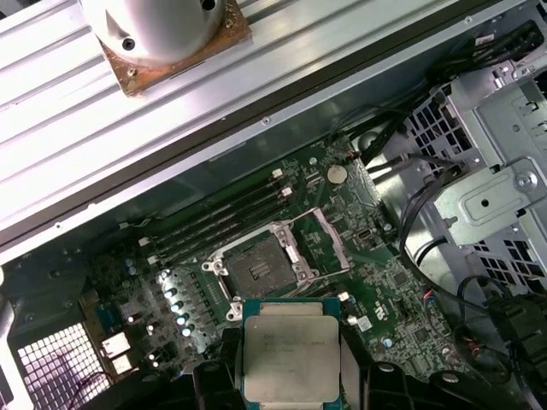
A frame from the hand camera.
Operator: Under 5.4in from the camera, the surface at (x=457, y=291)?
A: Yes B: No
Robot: B
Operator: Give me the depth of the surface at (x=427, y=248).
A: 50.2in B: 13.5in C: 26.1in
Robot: B
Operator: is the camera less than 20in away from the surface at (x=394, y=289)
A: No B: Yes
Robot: B
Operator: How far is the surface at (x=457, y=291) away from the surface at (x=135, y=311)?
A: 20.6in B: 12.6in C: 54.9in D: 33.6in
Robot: B
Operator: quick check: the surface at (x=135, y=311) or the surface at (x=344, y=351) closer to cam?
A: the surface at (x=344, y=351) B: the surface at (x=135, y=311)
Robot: A
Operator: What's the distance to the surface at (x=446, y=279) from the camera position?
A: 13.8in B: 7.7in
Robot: A
